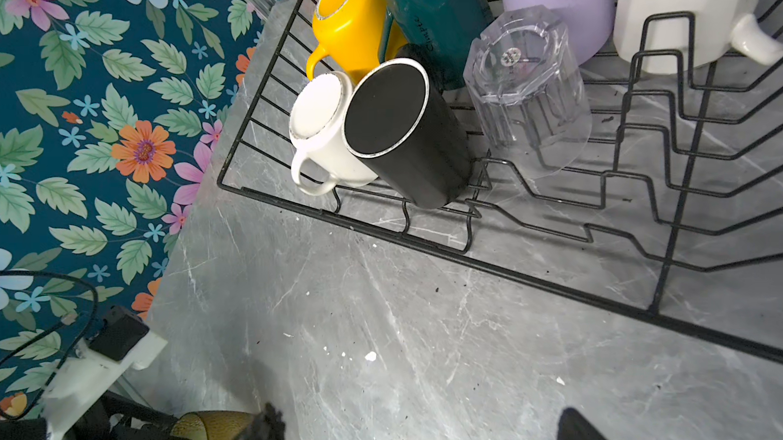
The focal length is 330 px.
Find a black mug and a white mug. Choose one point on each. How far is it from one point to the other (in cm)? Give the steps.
Black mug: pixel (405, 134), depth ~ 22.9 cm
White mug: pixel (316, 118), depth ~ 31.1 cm
Gap across the image ~ 9.4 cm
Depth gap = 31.1 - 22.9 = 8.2 cm
Total distance = sqrt(gap across the image**2 + depth gap**2) = sqrt(9.4**2 + 8.2**2) = 12.5 cm
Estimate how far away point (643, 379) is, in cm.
22.7
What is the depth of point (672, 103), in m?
0.258
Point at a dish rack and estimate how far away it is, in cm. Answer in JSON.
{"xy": [703, 196], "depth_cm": 23.9}
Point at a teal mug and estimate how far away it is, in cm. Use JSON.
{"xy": [437, 6], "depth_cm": 27.0}
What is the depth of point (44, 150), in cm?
50.8
